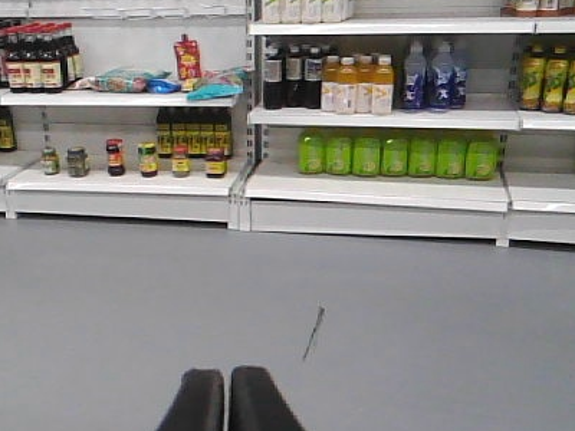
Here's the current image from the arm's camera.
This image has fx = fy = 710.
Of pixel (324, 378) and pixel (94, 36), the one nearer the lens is pixel (324, 378).
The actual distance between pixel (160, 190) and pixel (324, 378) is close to 1.10 m.
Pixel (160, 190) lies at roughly 2.49 m from the camera.
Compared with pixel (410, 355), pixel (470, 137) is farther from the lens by 0.67 m.
